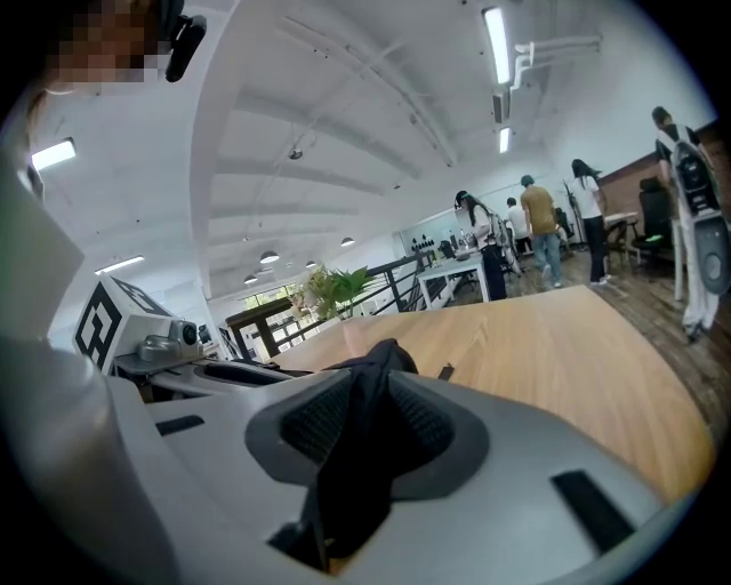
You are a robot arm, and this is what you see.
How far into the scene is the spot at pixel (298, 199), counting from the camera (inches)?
175 in

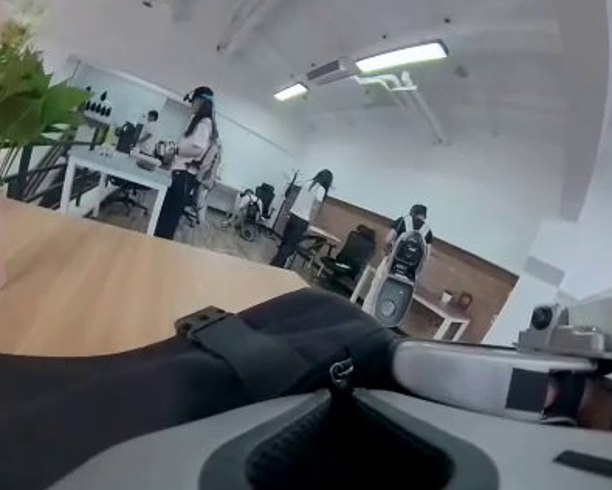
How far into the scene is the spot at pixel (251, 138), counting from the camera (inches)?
207 in

